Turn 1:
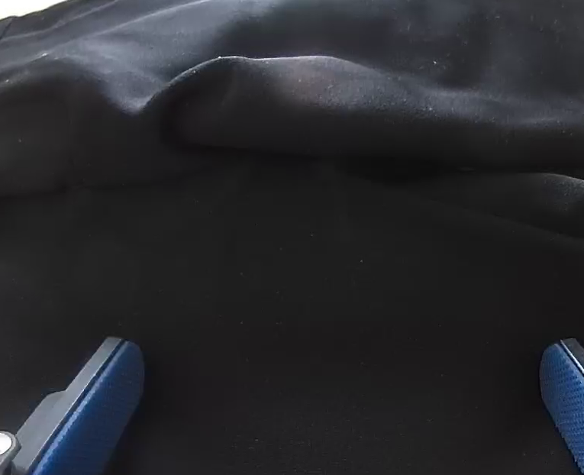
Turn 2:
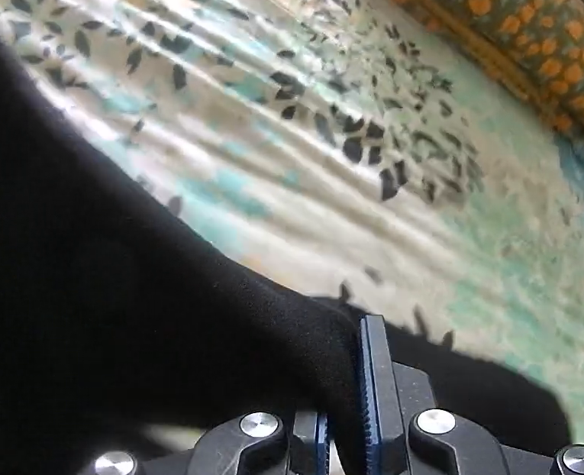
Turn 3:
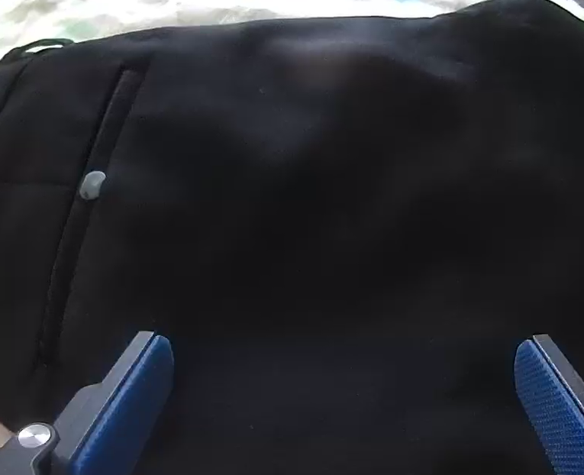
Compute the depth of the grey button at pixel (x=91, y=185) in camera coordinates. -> 16.2 cm
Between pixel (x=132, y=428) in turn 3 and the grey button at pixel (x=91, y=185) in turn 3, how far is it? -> 10.0 cm
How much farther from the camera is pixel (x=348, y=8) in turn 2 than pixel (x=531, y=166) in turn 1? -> 58.8 cm
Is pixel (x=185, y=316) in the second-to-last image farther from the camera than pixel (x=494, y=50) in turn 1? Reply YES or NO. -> NO
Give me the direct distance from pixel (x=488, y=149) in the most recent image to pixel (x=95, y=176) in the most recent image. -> 14.9 cm
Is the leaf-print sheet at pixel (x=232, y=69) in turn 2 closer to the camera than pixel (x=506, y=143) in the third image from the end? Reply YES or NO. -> NO
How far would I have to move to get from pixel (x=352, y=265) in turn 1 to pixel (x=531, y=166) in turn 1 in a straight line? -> 6.1 cm
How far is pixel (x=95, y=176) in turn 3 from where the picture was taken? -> 16.4 cm
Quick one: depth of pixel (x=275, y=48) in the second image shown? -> 51.6 cm
